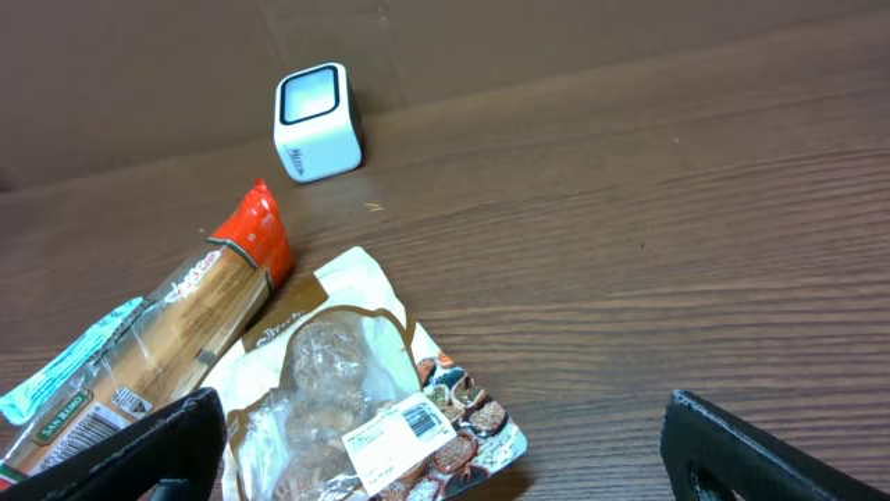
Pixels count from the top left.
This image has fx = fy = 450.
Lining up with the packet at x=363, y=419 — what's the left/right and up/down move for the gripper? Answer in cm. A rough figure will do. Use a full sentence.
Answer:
To aim the arm at the packet at x=363, y=419, jog it 4 cm left and 11 cm down.
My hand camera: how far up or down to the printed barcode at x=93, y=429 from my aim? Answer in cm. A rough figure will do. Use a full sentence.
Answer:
The end-effector-frame vertical offset from the gripper line to the printed barcode at x=93, y=429 comes out to 13 cm down.
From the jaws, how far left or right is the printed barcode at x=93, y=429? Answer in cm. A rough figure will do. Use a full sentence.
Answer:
The horizontal offset in the image from the tool tip to the printed barcode at x=93, y=429 is 20 cm left.
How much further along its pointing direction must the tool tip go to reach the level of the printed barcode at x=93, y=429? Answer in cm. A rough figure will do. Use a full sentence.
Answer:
The forward distance from the fingertips along the gripper's axis to the printed barcode at x=93, y=429 is 12 cm.
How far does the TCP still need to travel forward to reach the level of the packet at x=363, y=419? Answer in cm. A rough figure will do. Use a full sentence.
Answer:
Measured along the approach axis, the fingertips are short of the packet at x=363, y=419 by 11 cm.
